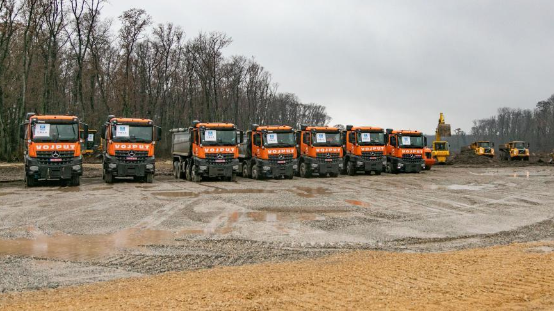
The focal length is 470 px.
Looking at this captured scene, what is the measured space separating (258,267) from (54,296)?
9.79ft

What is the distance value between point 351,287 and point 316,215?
7.22 meters

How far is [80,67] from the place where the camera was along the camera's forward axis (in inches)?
1702

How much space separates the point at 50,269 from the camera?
7.52 meters

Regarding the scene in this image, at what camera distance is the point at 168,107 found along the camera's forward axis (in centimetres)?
6472

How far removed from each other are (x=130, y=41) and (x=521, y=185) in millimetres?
38212

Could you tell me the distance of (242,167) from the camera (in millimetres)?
29348

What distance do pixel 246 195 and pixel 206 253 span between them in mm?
9559

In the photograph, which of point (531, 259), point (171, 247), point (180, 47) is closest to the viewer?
point (531, 259)

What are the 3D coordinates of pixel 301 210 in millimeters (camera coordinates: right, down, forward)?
(774, 1697, 14420)

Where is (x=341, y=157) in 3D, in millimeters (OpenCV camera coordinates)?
(3922, 138, 28492)

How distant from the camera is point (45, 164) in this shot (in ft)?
67.5

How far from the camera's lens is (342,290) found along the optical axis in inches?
236

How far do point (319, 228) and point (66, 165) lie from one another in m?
14.2

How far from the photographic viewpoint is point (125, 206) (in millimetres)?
14940

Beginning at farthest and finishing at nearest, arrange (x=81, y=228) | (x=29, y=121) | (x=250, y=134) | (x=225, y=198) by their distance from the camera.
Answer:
(x=250, y=134)
(x=29, y=121)
(x=225, y=198)
(x=81, y=228)

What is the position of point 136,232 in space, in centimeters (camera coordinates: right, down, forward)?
(-327, 179, 1080)

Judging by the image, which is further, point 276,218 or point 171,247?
point 276,218

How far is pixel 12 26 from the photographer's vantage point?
3639 cm

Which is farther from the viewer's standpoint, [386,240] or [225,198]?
[225,198]

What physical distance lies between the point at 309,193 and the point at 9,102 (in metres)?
35.7

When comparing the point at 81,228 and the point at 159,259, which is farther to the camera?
the point at 81,228

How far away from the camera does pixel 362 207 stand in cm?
1530
